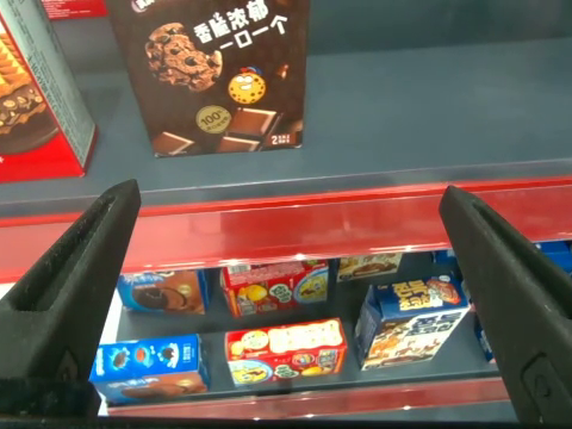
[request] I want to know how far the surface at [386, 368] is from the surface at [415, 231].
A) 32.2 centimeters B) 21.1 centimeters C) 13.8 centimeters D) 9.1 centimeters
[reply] A
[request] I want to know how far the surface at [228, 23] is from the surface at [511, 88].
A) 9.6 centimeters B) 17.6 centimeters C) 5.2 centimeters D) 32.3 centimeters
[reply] B
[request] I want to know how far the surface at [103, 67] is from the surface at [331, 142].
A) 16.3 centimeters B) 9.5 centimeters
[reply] A
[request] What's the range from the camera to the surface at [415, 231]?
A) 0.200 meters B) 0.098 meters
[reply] A
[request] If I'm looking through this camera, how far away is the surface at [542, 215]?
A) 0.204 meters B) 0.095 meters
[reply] A
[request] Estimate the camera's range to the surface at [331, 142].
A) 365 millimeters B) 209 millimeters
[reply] B
